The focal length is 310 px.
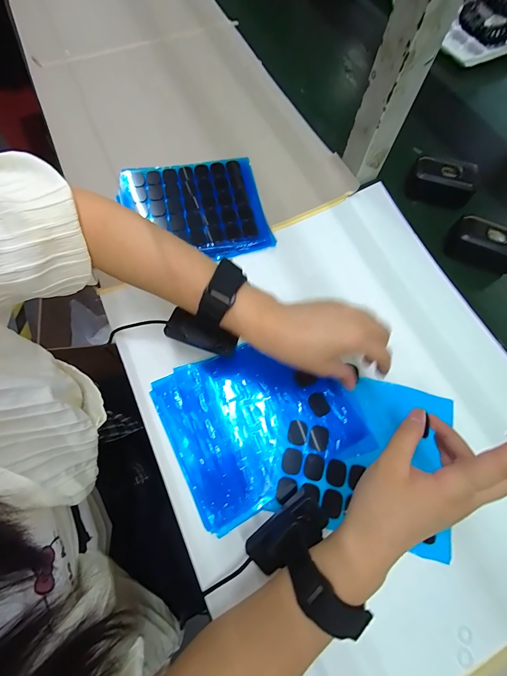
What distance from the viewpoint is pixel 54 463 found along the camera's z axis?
0.249m

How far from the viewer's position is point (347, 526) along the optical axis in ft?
0.694

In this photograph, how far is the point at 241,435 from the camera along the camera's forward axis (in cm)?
31.2

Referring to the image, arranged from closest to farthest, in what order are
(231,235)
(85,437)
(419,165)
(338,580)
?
(338,580) → (85,437) → (231,235) → (419,165)

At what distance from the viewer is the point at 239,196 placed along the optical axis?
41.9 centimetres

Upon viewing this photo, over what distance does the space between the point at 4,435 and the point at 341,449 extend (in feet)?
0.932

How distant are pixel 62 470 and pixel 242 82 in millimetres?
753

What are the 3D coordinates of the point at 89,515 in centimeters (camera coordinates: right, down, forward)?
(-18.0, 19.5, 33.6)

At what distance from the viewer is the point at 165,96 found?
2.117ft

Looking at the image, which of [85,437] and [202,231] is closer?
[85,437]

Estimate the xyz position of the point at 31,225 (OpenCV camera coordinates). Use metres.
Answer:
(-0.151, -0.076, 0.207)

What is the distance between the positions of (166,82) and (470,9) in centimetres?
58.9

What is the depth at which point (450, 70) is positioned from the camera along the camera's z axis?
56.8 centimetres

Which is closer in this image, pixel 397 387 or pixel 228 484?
pixel 228 484

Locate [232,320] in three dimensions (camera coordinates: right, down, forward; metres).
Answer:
(-0.017, -0.015, 0.254)

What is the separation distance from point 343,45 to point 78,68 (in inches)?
28.05

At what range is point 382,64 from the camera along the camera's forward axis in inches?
12.23

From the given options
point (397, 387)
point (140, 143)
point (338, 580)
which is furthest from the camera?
point (140, 143)

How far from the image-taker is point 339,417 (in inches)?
12.73

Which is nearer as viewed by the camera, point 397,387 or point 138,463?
point 397,387

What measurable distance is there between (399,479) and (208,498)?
0.174m

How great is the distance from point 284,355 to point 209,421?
119 mm

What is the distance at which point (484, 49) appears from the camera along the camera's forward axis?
550 millimetres
